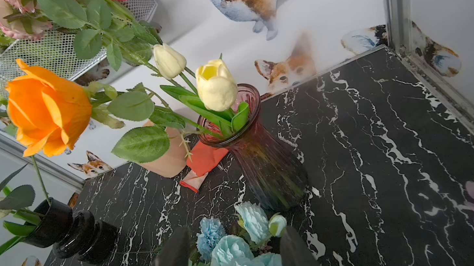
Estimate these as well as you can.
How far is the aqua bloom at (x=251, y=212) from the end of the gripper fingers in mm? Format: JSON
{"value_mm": 282}
